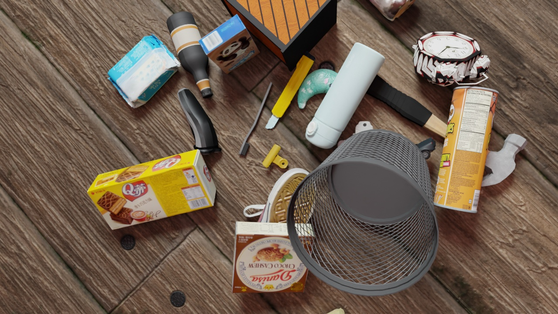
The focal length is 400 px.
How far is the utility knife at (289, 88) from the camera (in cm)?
82.6
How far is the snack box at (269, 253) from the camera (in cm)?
76.2
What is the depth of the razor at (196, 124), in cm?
84.6
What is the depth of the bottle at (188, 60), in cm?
84.4
